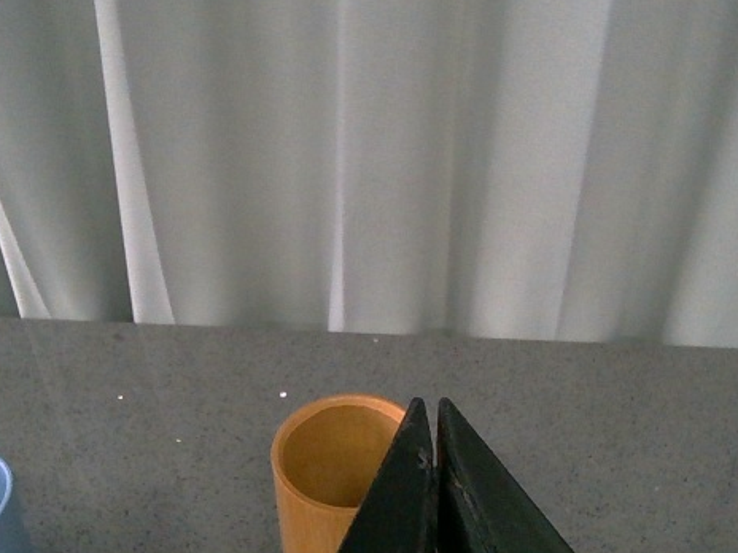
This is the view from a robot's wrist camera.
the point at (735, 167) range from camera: 53.7 centimetres
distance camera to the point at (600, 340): 63.6 centimetres
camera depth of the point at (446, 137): 54.7 centimetres
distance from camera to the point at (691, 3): 47.8 centimetres
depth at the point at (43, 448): 49.9 centimetres
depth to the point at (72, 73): 55.4 centimetres
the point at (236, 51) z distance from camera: 52.1 centimetres
